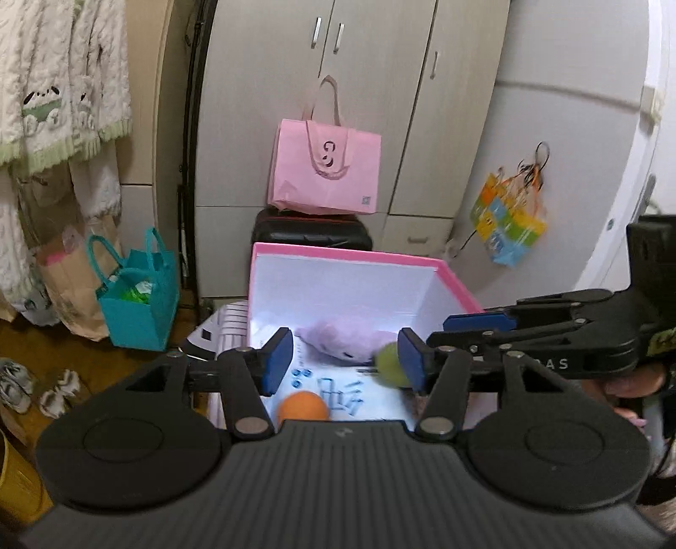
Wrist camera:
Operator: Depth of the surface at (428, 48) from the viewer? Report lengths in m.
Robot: 0.879 m
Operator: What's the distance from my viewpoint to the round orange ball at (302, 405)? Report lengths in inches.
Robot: 8.4 in
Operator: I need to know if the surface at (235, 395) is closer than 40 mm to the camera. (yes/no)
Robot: no
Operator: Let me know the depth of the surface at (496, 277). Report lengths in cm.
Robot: 108.3 cm
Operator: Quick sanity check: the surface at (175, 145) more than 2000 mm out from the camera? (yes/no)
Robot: no
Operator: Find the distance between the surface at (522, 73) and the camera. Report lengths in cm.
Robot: 90.2 cm
